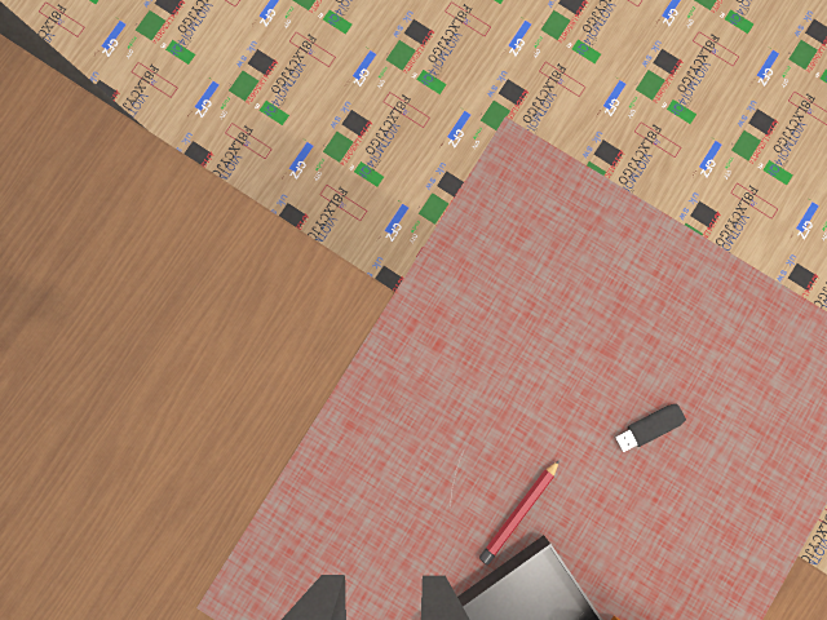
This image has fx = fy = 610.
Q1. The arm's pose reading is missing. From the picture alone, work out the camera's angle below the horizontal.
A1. roughly 86 deg

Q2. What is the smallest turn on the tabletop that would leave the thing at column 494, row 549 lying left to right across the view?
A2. roughly 52 deg

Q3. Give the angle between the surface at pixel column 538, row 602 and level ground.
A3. roughly 0 deg

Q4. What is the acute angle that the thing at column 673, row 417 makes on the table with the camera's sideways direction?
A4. roughly 27 deg

